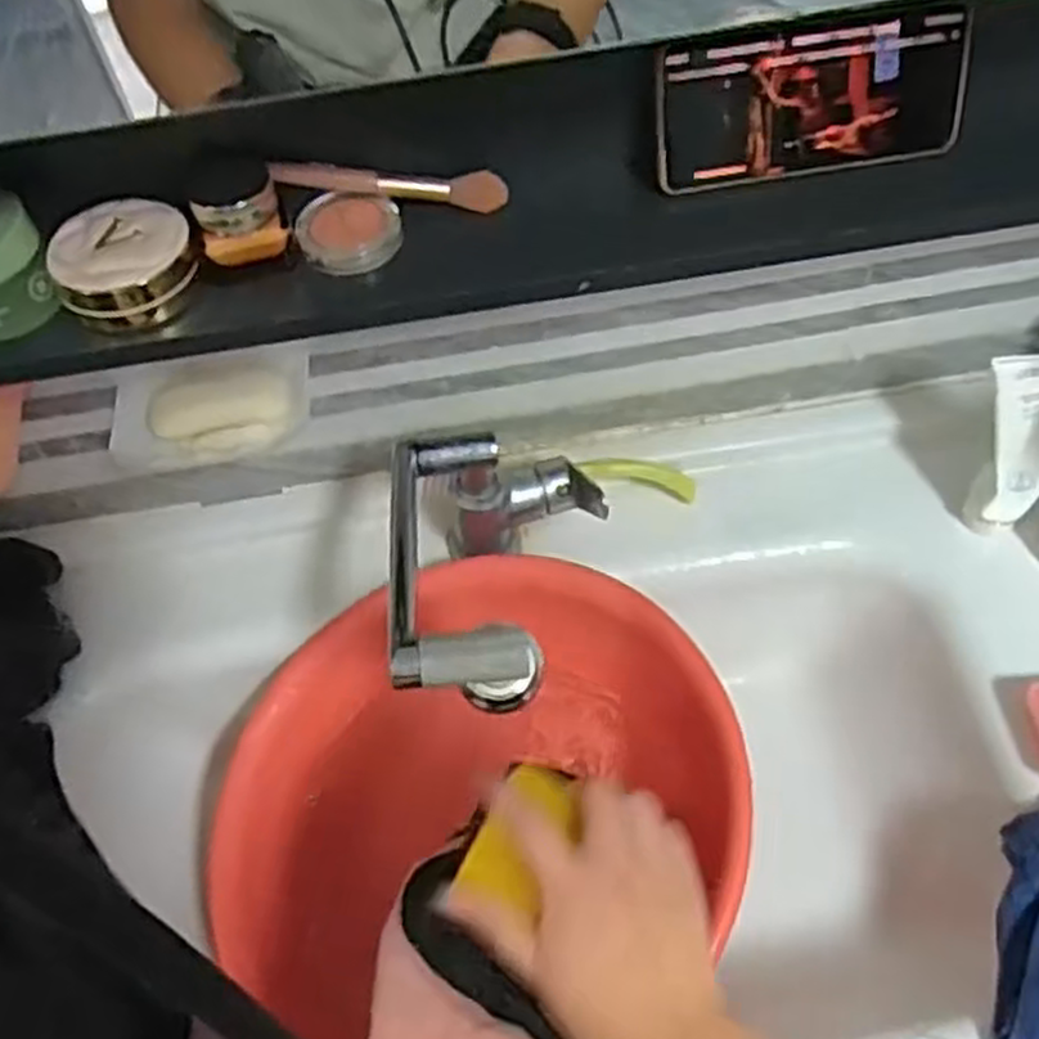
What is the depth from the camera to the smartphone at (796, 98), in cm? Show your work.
Edges: (658, 116), (968, 66)
Real size parallel to the image plane ≈ 17.1 cm
Apparent size = √((968 - 658)² + (116 - 66)²) = 314 px
Focal length ≈ 950 px
Distance = focal length · real size / apparent size = 950 · 17.1 / 314 = 51.7 cm
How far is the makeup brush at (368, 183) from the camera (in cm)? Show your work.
Edges: (273, 182), (508, 191)
Real size parallel to the image plane ≈ 13.1 cm
Apparent size = √((508 - 273)² + (191 - 182)²) = 235 px
Distance = focal length · real size / apparent size = 950 · 13.1 / 235 = 53.0 cm
